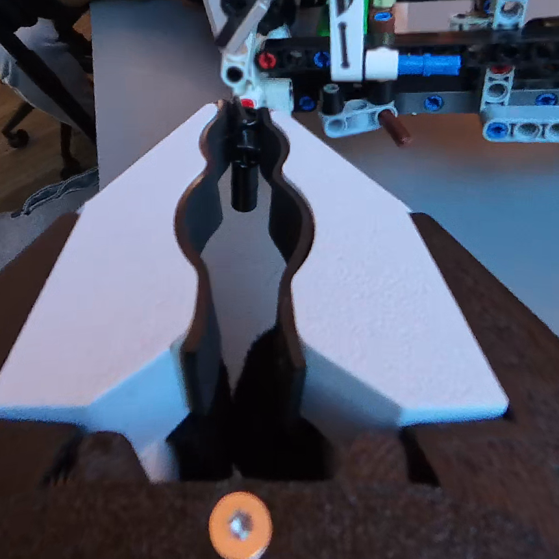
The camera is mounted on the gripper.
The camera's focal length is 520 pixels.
lens-to-pixel x=473, y=460 distance: 0.066 m
pixel x=123, y=129 to pixel x=284, y=96 straight line: 0.168 m
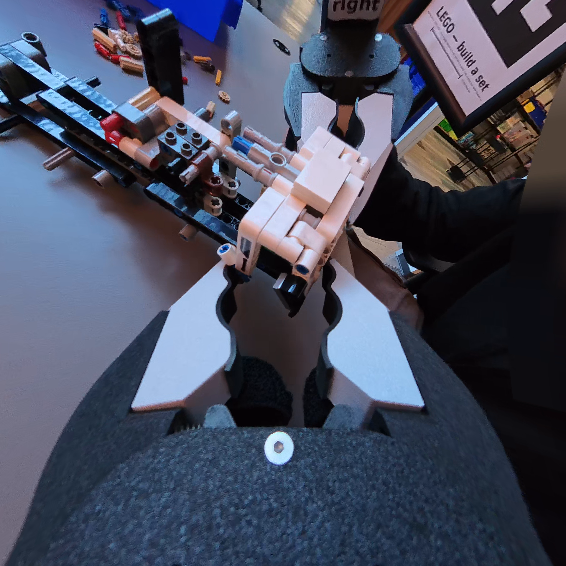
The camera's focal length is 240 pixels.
lens-to-pixel x=167, y=166 distance: 0.106 m
pixel x=360, y=402 to pixel x=167, y=166 straight line: 0.119 m
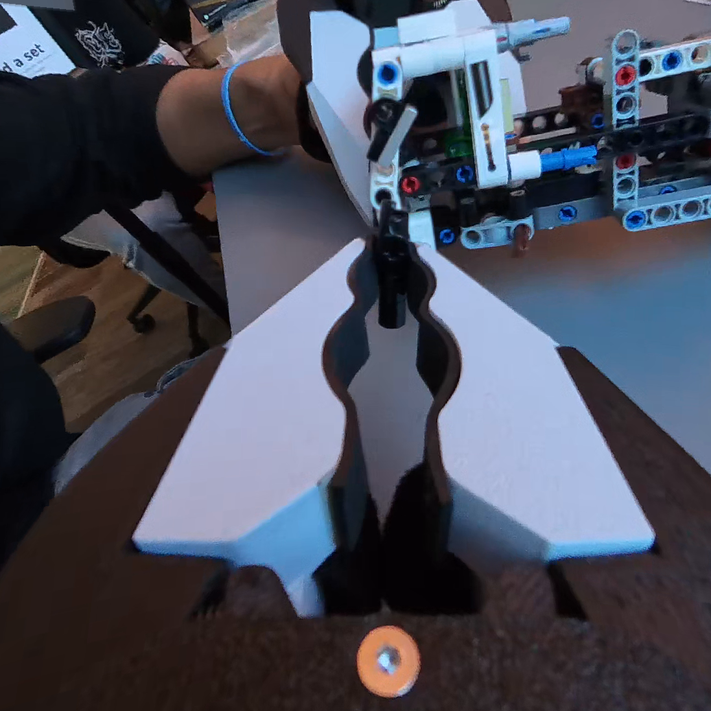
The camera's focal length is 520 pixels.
lens-to-pixel x=263, y=487 distance: 0.074 m
pixel x=264, y=26 to pixel x=0, y=418 straight line: 0.507 m
